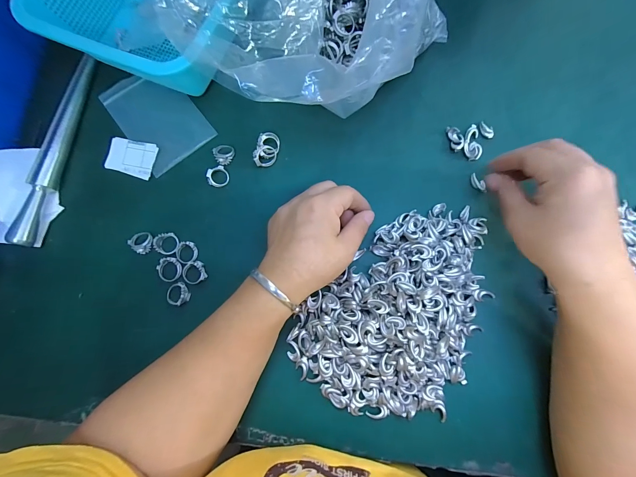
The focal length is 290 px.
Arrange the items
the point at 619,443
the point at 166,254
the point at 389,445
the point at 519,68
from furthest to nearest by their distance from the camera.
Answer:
the point at 519,68 → the point at 166,254 → the point at 389,445 → the point at 619,443

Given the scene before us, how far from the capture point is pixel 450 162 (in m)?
0.302

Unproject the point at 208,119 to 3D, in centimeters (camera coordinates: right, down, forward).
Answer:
(-12.0, -12.9, 31.4)

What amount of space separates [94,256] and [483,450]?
406 millimetres

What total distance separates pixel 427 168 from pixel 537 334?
188 mm

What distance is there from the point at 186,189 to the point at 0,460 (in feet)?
0.742

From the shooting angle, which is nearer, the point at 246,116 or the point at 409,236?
the point at 409,236

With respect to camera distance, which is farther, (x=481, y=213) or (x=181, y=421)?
(x=481, y=213)

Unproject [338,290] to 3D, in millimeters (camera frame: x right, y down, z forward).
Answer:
(20, 49, 274)

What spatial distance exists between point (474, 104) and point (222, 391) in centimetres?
36.5

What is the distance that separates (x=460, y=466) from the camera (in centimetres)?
24.8

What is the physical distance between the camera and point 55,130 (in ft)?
0.986

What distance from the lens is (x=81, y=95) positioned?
0.317 m

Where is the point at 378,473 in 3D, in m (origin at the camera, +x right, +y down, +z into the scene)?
(0.047, 0.180, 0.221)

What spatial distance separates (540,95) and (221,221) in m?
0.369

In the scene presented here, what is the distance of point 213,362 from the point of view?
212mm

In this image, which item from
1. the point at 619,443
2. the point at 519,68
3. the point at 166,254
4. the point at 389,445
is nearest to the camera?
the point at 619,443

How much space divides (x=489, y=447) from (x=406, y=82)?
36.1 cm

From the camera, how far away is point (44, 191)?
290 millimetres

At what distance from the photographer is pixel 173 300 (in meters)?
0.278

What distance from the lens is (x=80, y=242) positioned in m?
0.299

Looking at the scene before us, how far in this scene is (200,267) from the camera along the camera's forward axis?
11.02 inches

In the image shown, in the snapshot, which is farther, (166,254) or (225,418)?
(166,254)
